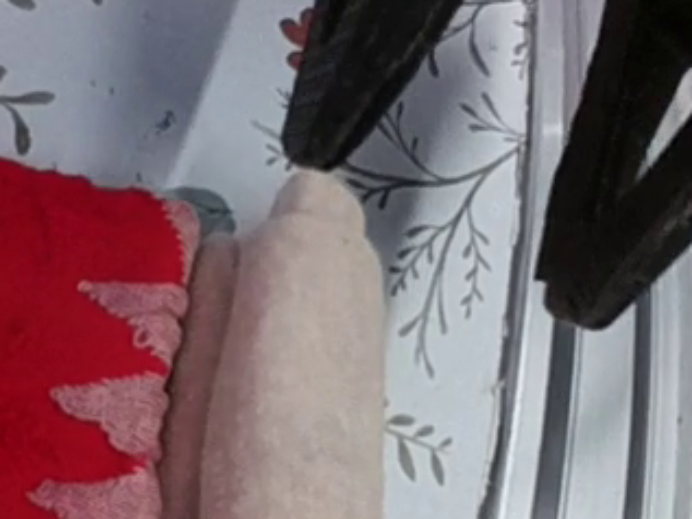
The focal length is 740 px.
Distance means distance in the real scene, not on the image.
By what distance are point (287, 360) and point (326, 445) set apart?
1.2 cm

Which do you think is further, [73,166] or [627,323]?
[627,323]

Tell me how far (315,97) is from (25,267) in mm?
43

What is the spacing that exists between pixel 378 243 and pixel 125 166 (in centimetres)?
5.0

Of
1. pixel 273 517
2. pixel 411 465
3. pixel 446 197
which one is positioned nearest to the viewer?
pixel 273 517

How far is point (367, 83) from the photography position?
8.0 cm

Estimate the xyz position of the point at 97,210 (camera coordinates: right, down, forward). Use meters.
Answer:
(-0.034, -0.007, 0.099)

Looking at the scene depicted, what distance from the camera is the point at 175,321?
0.10 m

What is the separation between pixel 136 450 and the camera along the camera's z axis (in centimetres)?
8.9

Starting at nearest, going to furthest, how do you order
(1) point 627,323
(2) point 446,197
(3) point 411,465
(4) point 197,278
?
(4) point 197,278, (3) point 411,465, (2) point 446,197, (1) point 627,323

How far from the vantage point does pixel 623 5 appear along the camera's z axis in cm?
13.0

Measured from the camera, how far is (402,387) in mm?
133

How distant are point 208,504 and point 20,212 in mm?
45

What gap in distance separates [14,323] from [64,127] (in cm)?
4.0

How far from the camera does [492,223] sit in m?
0.16

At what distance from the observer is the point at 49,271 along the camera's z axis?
9.2 cm

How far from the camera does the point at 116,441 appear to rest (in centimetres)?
8.8

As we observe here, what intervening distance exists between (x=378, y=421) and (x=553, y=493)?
66 millimetres

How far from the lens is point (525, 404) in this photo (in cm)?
14.8

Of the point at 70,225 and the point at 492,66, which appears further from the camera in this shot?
the point at 492,66

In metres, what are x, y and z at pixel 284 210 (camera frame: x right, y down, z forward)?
(-0.008, -0.007, 0.102)

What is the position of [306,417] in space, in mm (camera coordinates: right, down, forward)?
(-5, 19, 90)

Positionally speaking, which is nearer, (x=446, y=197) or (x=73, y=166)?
(x=73, y=166)
